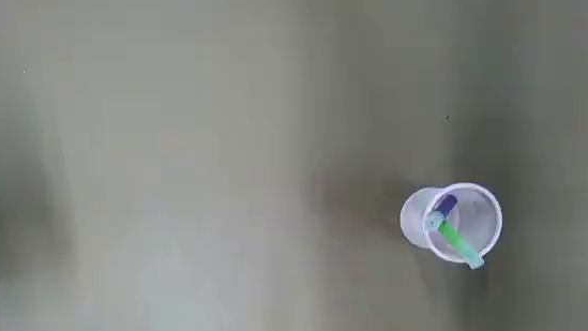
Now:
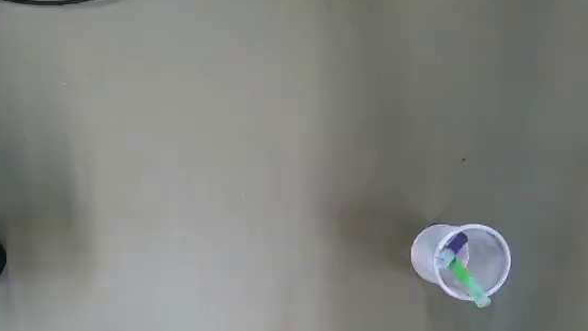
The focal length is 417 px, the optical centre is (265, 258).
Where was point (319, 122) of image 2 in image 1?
[295, 92]
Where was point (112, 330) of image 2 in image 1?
[102, 324]
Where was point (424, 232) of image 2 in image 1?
[412, 198]
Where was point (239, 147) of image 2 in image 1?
[214, 124]
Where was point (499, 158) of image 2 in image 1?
[484, 114]
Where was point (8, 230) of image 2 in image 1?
out of view
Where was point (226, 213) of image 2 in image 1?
[207, 195]
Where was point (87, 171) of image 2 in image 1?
[59, 163]
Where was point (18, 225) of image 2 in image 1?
out of view
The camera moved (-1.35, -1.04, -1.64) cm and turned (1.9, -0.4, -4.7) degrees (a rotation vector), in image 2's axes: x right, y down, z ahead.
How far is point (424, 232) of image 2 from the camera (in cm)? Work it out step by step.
Match in image 1: (412, 198)
Lens distortion: small
Without the rotation = (412, 198) rotated by (-1.9, 0.4, 4.7) degrees = (419, 224)
Disparity in y = 224 − 232 = -8 px, too small to triangulate
Depth ≈ 56.6 cm
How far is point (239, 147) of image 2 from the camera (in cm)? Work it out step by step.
Match in image 1: (214, 124)
Lens distortion: small
Without the rotation = (214, 124) rotated by (-1.9, 0.4, 4.7) degrees = (228, 136)
Disparity in x = 228 − 239 = -11 px
Pixels from centre = 228 − 265 = -37 px
Depth = (focal length × move right − pixels from centre × move ahead) / disparity = (417 × (-1.35) − (-37) × (-1.64)) / (-11) = (-562.95 − 60.68) / (-11) = -623.63 / (-11) = 56.7 cm
